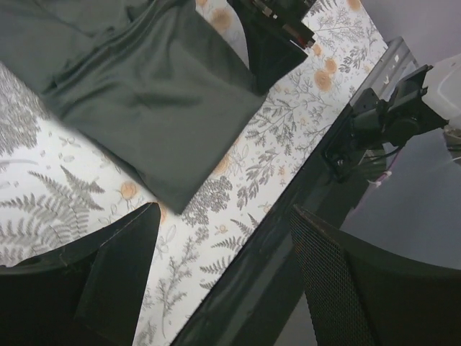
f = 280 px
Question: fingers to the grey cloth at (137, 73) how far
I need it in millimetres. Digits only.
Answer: 227

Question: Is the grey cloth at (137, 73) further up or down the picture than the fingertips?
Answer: up

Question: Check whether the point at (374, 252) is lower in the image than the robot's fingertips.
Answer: yes

